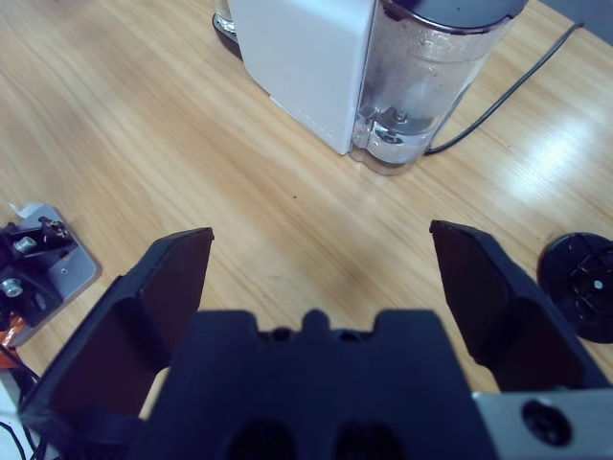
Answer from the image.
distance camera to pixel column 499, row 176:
321 millimeters
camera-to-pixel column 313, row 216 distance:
307 millimeters
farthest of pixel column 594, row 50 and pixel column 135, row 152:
pixel column 594, row 50
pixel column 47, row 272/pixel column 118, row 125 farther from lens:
pixel column 118, row 125
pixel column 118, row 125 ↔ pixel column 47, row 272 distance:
188 millimeters
